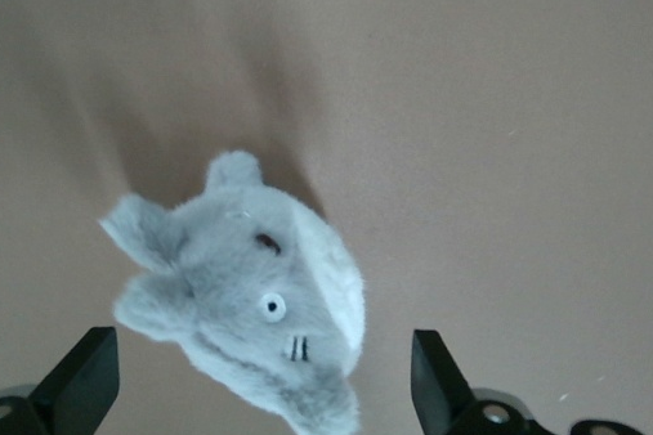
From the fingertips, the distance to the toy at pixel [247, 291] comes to 2.2 centimeters.
